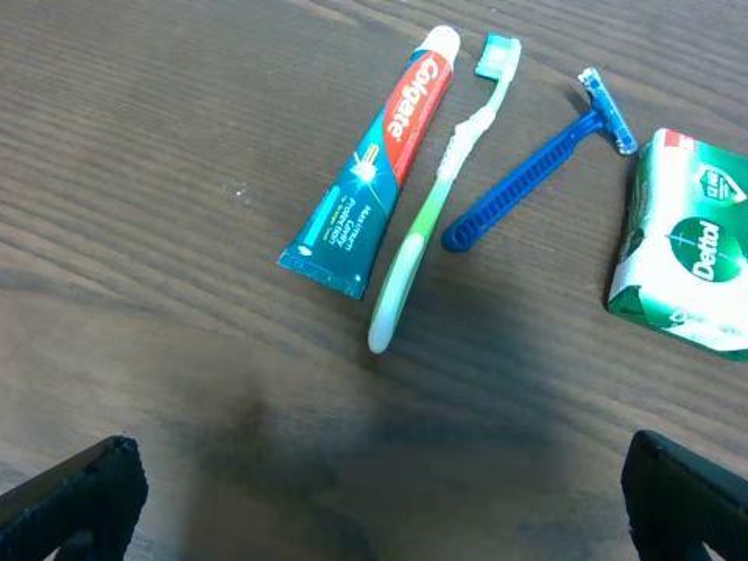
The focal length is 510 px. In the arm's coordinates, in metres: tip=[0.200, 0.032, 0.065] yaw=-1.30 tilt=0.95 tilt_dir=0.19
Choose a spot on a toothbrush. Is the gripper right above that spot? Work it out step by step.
Toothbrush: pixel (501, 55)
Spot straight below the gripper: (341, 497)
Error right in the picture ≈ 0.073 m
Error up in the picture ≈ 0.208 m
Picture right, in the arm's axes = (cos(yaw), sin(yaw)) = (cos(-1.30), sin(-1.30)) = (0.267, -0.964)
Picture up, in the arm's axes = (-sin(yaw), cos(yaw)) = (0.964, 0.267)
Move = error right * picture right + error up * picture up = 0.073 * (0.267, -0.964) + 0.208 * (0.964, 0.267) = (0.220, -0.015) m
New position = tip + move = (0.200, 0.032) + (0.220, -0.015) = (0.420, 0.017) m
Distance to move = sqrt(0.220^2 + (-0.015)^2) = 0.221 m
Lined up (within 0.02 m)? 0.221 >= 0.02, so no
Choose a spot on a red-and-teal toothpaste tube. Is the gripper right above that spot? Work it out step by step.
Red-and-teal toothpaste tube: pixel (331, 251)
Spot straight below the gripper: (341, 497)
Error right in the picture ≈ -0.007 m
Error up in the picture ≈ 0.086 m
Picture right, in the arm's axes = (cos(yaw), sin(yaw)) = (cos(-1.30), sin(-1.30)) = (0.267, -0.964)
Picture up, in the arm's axes = (-sin(yaw), cos(yaw)) = (0.964, 0.267)
Move = error right * picture right + error up * picture up = -0.007 * (0.267, -0.964) + 0.086 * (0.964, 0.267) = (0.081, 0.030) m
New position = tip + move = (0.200, 0.032) + (0.081, 0.030) = (0.281, 0.062) m
Distance to move = sqrt(0.081^2 + 0.030^2) = 0.086 m
Lined up (within 0.02 m)? 0.086 >= 0.02, so no
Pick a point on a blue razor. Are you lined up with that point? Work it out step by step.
Blue razor: pixel (605, 117)
Spot straight below the gripper: (341, 497)
Error right in the picture ≈ 0.117 m
Error up in the picture ≈ 0.165 m
Picture right, in the arm's axes = (cos(yaw), sin(yaw)) = (cos(-1.30), sin(-1.30)) = (0.267, -0.964)
Picture up, in the arm's axes = (-sin(yaw), cos(yaw)) = (0.964, 0.267)
Move = error right * picture right + error up * picture up = 0.117 * (0.267, -0.964) + 0.165 * (0.964, 0.267) = (0.190, -0.069) m
New position = tip + move = (0.200, 0.032) + (0.190, -0.069) = (0.390, -0.037) m
Distance to move = sqrt(0.190^2 + (-0.069)^2) = 0.202 m
Lined up (within 0.02 m)? 0.202 >= 0.02, so no
